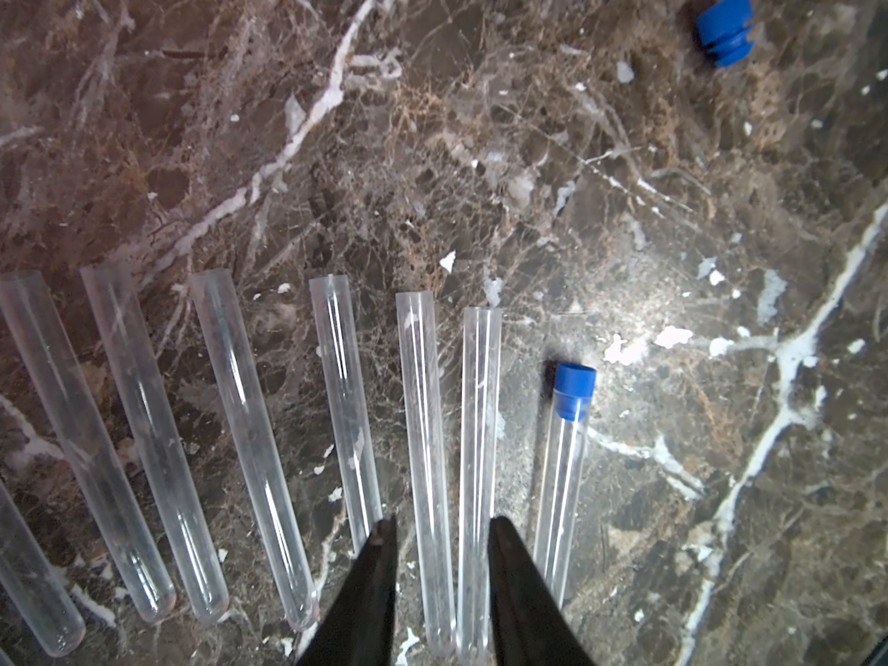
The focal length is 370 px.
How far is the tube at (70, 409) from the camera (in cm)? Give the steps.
Physical span ≈ 15.8 cm
Edge pixels: (13, 272), (160, 620)
Apparent span = √((160 − 13)² + (620 − 272)²) = 378 px
Distance = focal length × physical span ÷ apparent span = 370 × 15.8 ÷ 378 = 15.5 cm
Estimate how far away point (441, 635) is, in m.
0.17
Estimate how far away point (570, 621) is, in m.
0.17
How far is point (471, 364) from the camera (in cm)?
16.1
